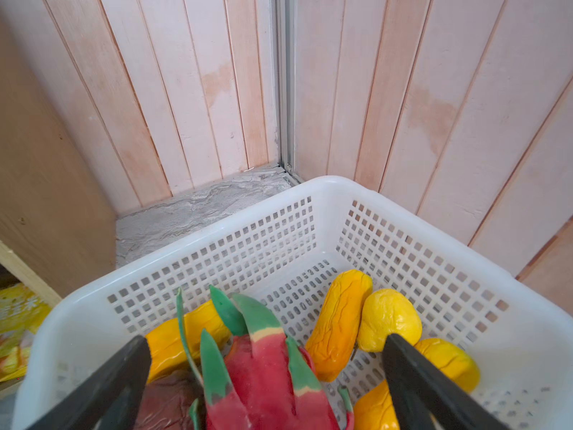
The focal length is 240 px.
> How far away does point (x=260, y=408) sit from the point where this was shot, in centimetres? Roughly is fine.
approximately 15 centimetres
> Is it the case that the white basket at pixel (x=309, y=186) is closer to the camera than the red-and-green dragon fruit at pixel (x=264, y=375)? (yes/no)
no
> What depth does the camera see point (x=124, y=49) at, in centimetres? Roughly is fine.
approximately 36 centimetres
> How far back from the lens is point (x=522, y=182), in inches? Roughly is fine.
approximately 10 inches
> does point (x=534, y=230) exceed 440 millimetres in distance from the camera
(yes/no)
no
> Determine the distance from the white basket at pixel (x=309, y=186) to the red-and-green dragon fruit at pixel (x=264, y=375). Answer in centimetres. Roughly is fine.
approximately 21 centimetres
